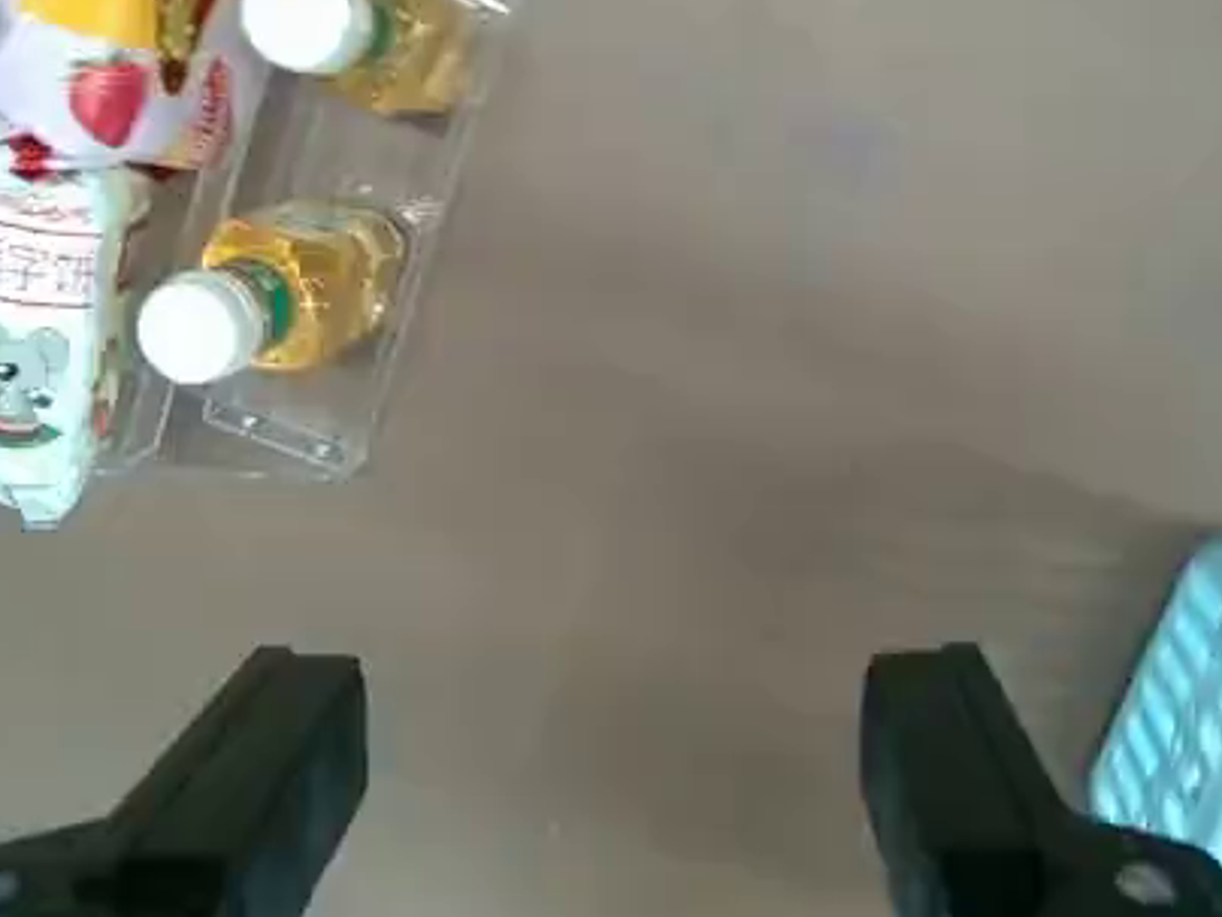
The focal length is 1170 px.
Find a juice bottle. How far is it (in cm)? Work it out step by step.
Pixel: (294, 289)
Edges: (262, 212), (282, 371)
Span in the image = √((282 − 262)² + (371 − 212)²) = 160 px
True span ≈ 7.0 cm
Distance = focal length × true span / span in the image = 1170 × 7.0 / 160 = 51.2 cm
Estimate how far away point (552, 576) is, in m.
0.61
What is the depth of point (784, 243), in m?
0.57
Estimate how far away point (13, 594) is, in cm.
62.5
